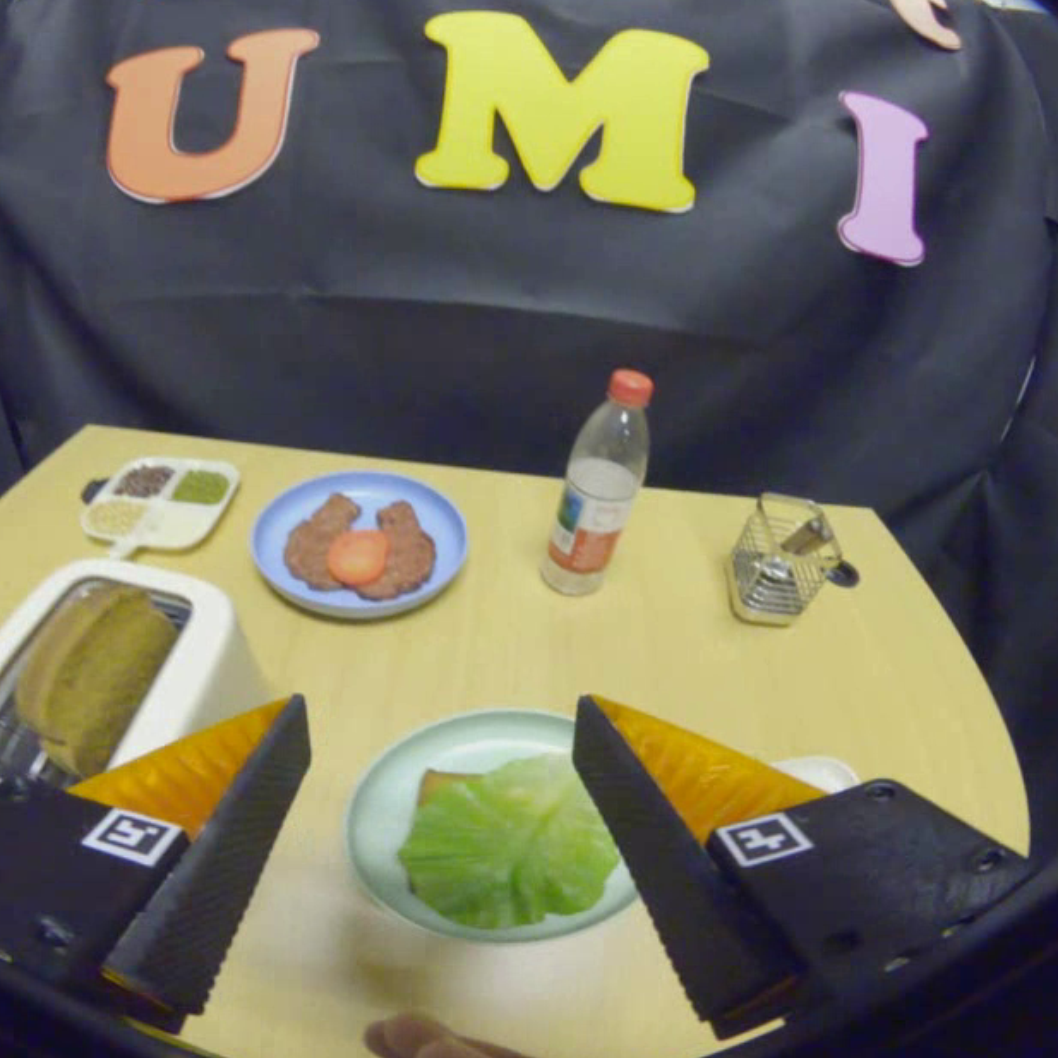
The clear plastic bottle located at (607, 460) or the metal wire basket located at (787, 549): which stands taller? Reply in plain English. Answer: The one that's taller is the clear plastic bottle.
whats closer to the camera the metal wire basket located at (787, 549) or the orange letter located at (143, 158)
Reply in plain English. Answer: Of the metal wire basket located at (787, 549) and the orange letter located at (143, 158), nearest the camera position is the metal wire basket.
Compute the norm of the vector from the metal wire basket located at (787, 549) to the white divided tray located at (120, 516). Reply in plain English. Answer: Measured point to point, the metal wire basket located at (787, 549) and the white divided tray located at (120, 516) are 64.1 cm apart.
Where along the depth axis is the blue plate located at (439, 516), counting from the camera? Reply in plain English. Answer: The range from the camera to the blue plate located at (439, 516) is 55.3 cm.
